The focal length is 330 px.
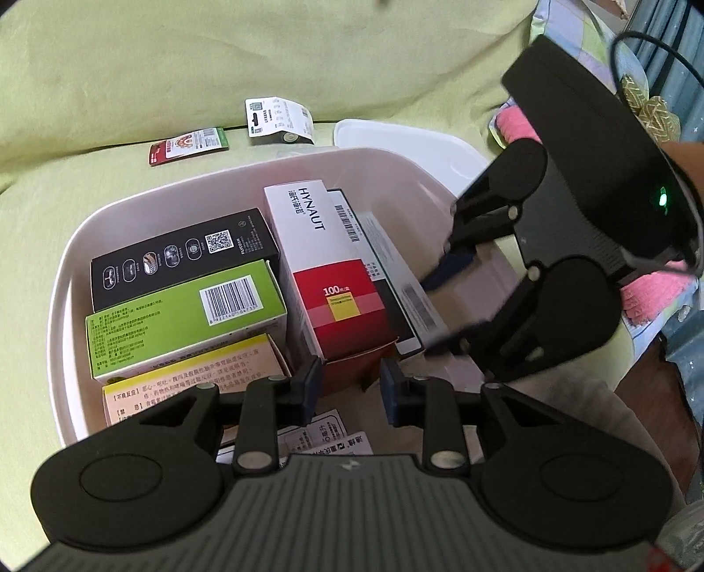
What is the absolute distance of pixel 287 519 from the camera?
42 mm

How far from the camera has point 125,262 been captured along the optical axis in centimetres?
16.9

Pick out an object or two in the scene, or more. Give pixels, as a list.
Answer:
- smooth rounded white bin [62, 304]

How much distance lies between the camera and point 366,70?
437mm

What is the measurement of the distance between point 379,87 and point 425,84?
96mm

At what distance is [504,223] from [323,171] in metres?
0.14

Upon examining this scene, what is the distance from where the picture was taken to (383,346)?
177mm

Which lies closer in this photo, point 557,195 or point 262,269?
point 557,195

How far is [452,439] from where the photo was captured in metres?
0.07

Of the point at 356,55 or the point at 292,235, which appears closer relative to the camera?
the point at 292,235

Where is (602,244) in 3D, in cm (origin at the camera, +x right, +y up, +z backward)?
(10.3, 1.8, -10.8)

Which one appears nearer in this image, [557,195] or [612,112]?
[612,112]

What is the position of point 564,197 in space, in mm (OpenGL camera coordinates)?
(100, 43, -130)

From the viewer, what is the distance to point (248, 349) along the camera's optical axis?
0.551ft

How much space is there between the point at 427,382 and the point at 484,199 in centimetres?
13.1

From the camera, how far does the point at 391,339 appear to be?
0.18 metres

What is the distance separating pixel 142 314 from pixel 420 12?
1.748ft

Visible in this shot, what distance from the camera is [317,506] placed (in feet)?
0.15
